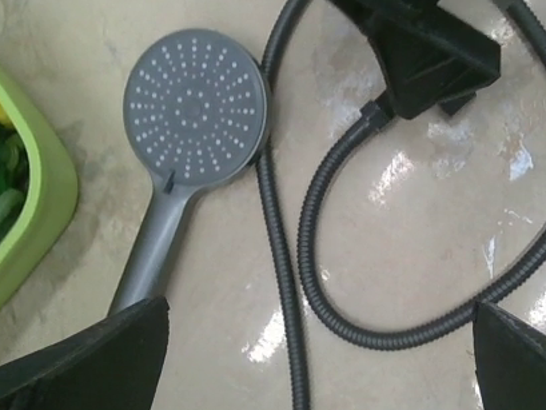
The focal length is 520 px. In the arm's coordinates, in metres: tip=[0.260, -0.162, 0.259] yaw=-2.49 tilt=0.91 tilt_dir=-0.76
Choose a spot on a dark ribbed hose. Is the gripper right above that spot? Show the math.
Dark ribbed hose: pixel (431, 330)
Spot straight below the gripper: (395, 271)
Gap right in the image ≈ 0.028 m
Gap up in the image ≈ -0.041 m
Image right, in the arm's axes = (cos(yaw), sin(yaw)) = (cos(-2.49), sin(-2.49)) = (-0.795, -0.606)
Image up, in the arm's axes = (-sin(yaw), cos(yaw)) = (0.606, -0.795)
Move = gap right × image right + gap up × image up = 0.028 × (-0.795, -0.606) + (-0.041) × (0.606, -0.795) = (-0.047, 0.016) m
New position = tip + move = (0.260, -0.162) + (-0.047, 0.016) = (0.213, -0.146) m
Length of the move = √((-0.047)² + 0.016²) = 0.050 m
Lined up (within 0.02 m)? 0.050 ≥ 0.02, so no
